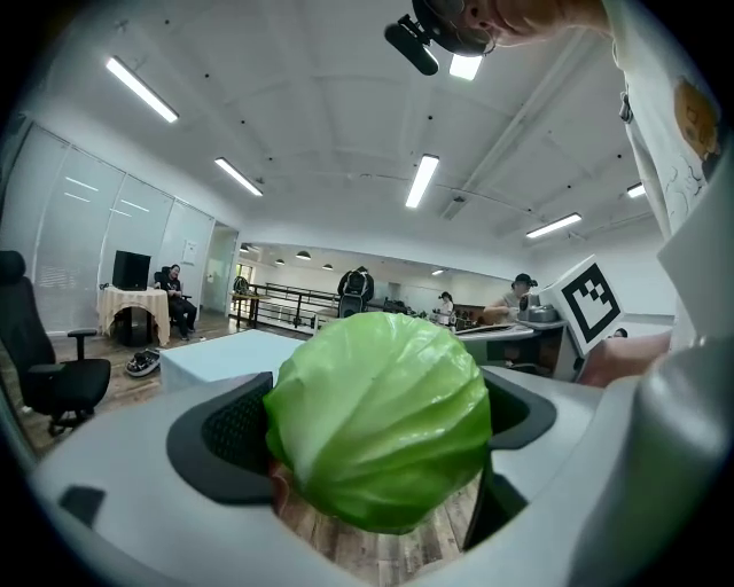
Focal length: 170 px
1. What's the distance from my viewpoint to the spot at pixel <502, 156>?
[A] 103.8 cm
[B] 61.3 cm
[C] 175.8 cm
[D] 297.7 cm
C
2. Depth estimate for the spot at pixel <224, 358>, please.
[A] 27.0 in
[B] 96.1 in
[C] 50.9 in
A
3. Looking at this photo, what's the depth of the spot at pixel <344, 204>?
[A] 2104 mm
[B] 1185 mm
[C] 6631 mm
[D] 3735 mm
D
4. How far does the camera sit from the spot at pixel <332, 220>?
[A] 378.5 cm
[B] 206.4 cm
A
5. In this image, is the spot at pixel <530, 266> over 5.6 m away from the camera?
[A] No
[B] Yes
A
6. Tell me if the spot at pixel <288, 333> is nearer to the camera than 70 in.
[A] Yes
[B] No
B
